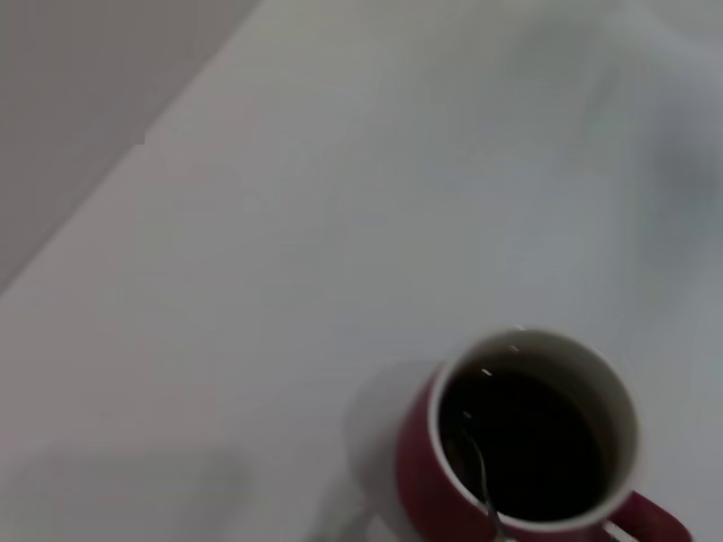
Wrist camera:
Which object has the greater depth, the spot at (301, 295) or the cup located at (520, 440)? The spot at (301, 295)
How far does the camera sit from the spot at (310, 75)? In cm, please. About 46.4 cm
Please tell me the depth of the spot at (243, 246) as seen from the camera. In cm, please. About 39.2 cm
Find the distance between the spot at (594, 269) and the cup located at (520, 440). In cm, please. About 12.9 cm
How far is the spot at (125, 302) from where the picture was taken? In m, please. About 0.372 m
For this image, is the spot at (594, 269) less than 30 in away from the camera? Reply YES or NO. YES
